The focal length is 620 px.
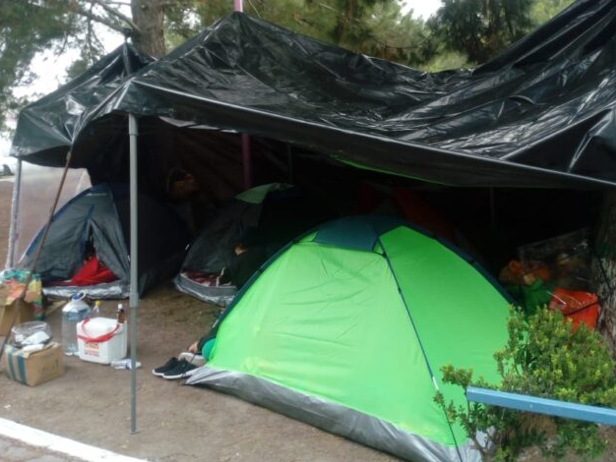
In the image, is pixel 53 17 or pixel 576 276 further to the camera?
pixel 53 17

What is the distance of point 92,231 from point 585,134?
5208mm

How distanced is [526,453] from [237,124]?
2571 millimetres

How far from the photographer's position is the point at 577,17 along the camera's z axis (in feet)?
14.0

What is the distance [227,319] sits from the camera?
4.56 m

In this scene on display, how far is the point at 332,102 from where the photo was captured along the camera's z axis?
4.52m

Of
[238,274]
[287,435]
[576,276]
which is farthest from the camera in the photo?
[238,274]

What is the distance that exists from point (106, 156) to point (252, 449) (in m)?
4.68

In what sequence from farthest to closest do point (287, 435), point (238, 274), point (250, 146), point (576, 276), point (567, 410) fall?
point (250, 146) > point (238, 274) > point (576, 276) > point (287, 435) > point (567, 410)

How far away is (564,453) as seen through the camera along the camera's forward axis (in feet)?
8.58

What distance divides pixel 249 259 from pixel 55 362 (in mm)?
1913

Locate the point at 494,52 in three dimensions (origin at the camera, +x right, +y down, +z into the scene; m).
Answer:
(2.01, -1.92, 6.60)

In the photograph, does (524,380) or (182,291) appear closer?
(524,380)

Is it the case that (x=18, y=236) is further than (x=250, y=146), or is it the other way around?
(x=250, y=146)

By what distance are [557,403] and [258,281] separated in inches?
100

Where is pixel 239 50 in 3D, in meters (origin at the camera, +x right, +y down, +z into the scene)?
(-0.56, -1.49, 5.08)

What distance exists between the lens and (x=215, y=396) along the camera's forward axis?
4326mm

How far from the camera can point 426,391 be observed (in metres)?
3.49

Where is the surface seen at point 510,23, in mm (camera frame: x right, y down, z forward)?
(2098, -2160, 6356)

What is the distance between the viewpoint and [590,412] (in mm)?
2269

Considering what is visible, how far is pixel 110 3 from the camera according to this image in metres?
9.41

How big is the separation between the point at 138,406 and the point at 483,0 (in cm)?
507

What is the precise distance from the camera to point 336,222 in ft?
14.5
